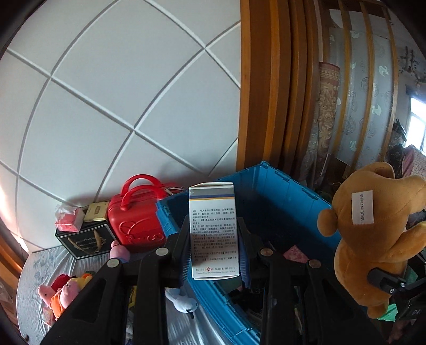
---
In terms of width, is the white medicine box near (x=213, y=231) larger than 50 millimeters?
No
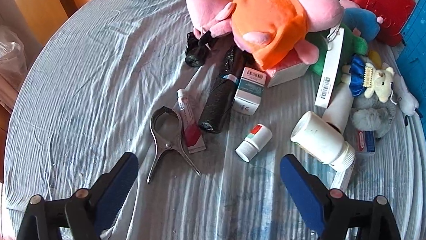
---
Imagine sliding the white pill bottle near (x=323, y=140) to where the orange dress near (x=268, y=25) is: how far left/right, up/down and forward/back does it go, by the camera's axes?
Left: 81 millimeters, then up: 146 millimeters, then back: 7 millimeters
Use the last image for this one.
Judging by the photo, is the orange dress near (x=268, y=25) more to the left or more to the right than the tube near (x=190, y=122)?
Right
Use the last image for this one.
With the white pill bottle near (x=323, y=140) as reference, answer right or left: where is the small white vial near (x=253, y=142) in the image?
Left
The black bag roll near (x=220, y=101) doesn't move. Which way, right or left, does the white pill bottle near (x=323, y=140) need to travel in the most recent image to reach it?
Left
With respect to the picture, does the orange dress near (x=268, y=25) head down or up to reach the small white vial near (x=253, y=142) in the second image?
Down
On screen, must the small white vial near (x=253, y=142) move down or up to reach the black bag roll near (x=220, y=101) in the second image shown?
Up
